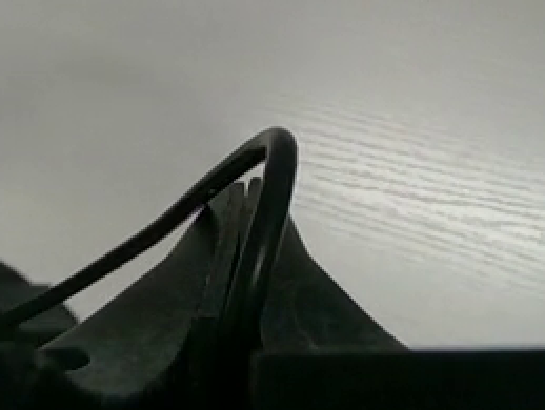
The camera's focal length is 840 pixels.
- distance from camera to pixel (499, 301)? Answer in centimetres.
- ~43 centimetres
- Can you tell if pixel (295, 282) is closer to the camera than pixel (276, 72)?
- yes
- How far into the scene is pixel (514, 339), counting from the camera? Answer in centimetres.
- ~43 centimetres
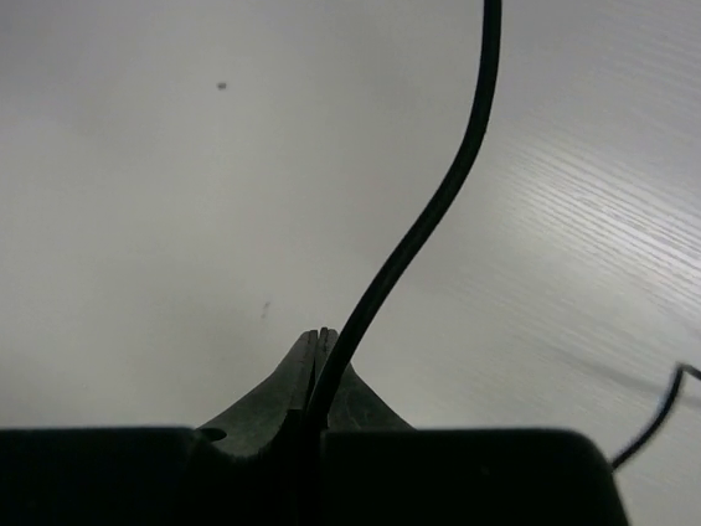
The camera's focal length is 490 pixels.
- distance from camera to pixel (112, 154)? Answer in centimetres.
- ~32 centimetres
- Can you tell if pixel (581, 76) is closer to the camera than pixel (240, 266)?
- yes
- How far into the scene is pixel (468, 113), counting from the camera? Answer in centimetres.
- ~27 centimetres
